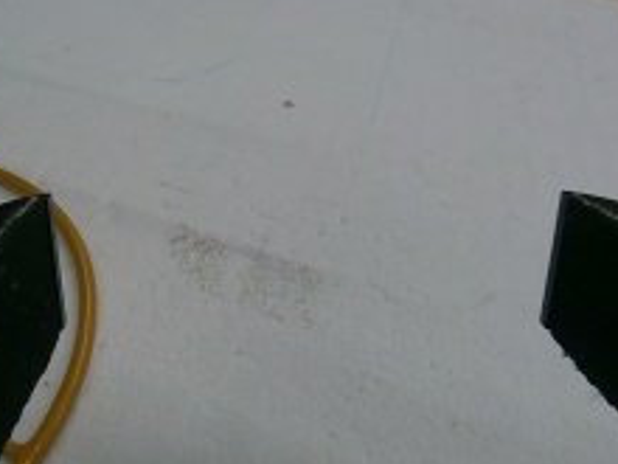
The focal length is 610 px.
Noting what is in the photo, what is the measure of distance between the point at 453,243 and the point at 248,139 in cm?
8.8

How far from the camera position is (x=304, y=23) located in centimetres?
32.0

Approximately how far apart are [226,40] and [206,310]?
0.167m

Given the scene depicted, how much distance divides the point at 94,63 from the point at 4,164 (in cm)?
7.8

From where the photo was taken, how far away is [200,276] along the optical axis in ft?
0.617

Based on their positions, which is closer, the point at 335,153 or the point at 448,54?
the point at 335,153

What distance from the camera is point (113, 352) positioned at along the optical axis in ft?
0.542

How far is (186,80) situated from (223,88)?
18 millimetres

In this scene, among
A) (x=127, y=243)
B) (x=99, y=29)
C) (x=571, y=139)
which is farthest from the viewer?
(x=99, y=29)

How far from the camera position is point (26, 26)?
0.939 ft

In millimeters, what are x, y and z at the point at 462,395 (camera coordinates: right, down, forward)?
(40, 43, 172)

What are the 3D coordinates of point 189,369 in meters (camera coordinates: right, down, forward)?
(-0.033, 0.037, 0.165)

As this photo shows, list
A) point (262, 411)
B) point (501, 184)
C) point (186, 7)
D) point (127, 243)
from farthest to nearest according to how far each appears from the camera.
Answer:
point (186, 7), point (501, 184), point (127, 243), point (262, 411)

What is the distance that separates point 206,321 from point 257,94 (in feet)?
0.407

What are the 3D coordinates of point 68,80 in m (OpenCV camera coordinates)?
(-0.106, -0.067, 0.256)

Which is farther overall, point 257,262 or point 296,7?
point 296,7

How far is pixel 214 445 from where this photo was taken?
0.151 metres

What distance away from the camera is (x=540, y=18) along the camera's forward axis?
0.354 metres

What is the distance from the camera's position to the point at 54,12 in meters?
0.301

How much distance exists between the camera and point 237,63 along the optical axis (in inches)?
11.10

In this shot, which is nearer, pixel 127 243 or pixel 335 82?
pixel 127 243

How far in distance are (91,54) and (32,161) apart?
0.082 meters

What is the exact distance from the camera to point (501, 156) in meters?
0.253
